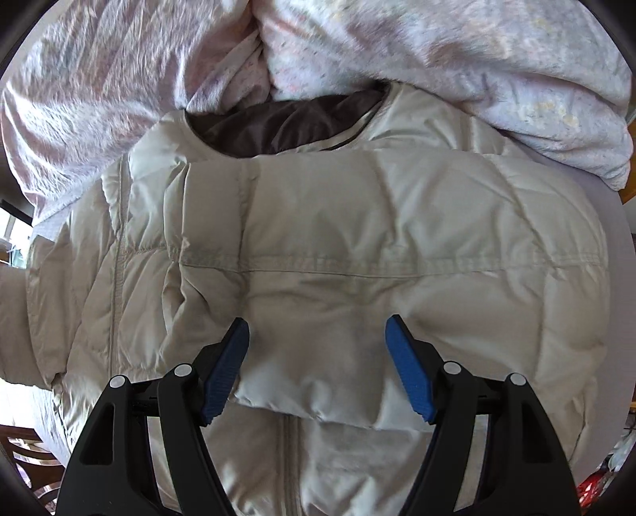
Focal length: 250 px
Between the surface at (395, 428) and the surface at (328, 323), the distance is 8.4 cm.
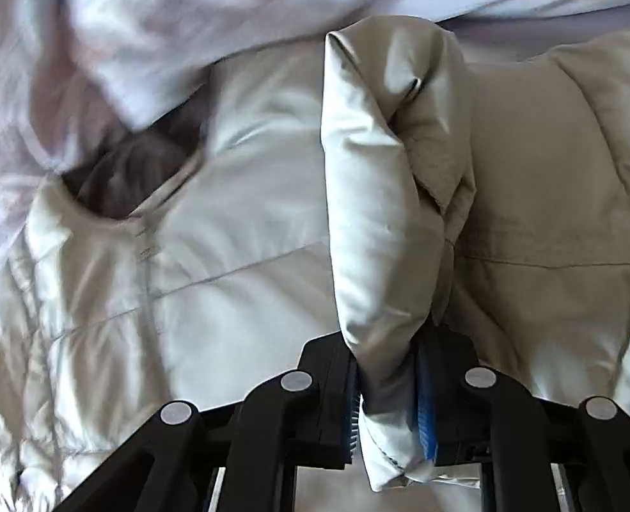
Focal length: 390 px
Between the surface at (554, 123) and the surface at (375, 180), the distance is 12.2 cm.
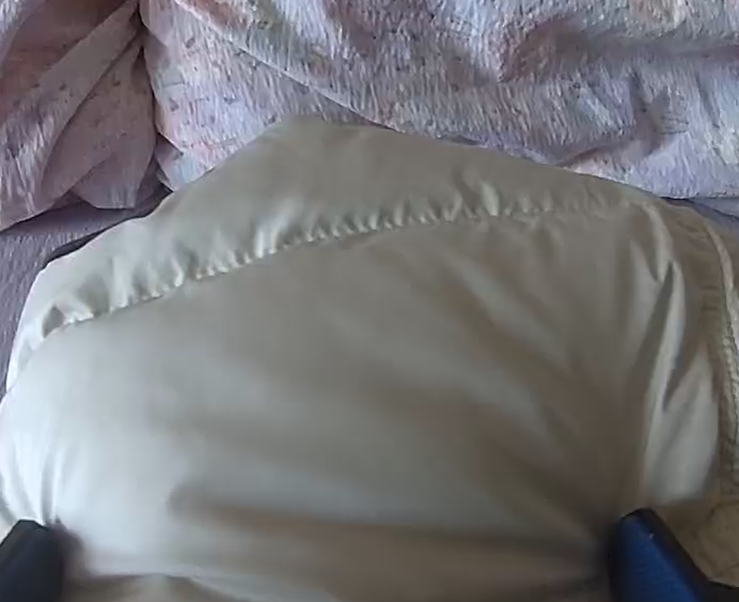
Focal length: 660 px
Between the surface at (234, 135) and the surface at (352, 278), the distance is 16.6 cm.
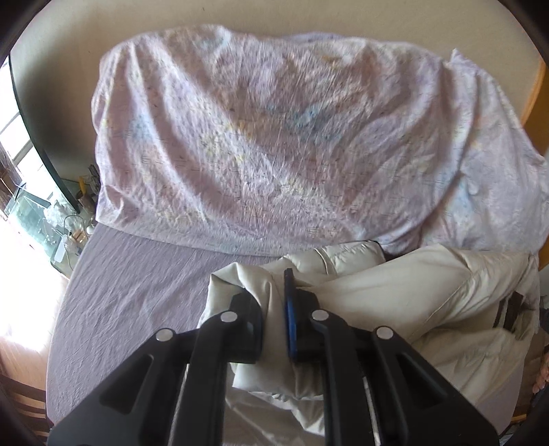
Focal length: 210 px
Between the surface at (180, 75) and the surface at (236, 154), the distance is 12.3 cm.
